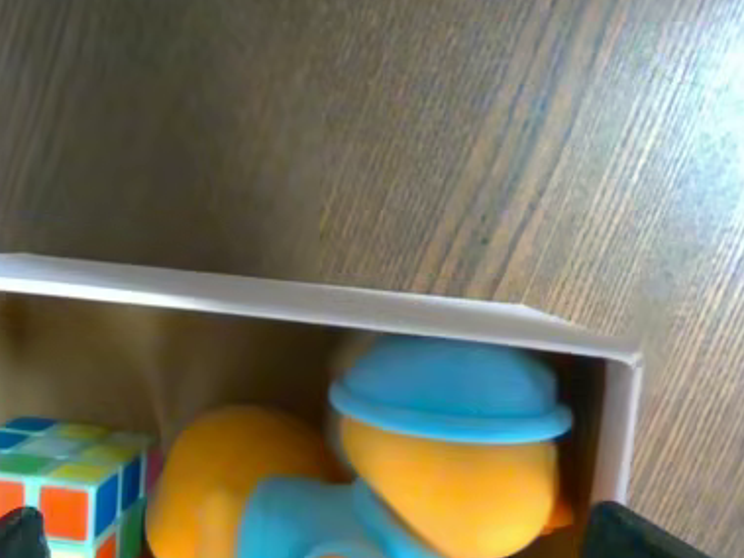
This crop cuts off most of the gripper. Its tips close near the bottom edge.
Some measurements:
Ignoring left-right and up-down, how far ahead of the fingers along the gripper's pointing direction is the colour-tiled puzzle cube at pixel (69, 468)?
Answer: 0.084 m
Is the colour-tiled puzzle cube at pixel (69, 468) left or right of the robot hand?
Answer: left
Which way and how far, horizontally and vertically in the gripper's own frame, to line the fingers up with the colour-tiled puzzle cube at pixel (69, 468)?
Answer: 0.077 m left / 0.057 m down
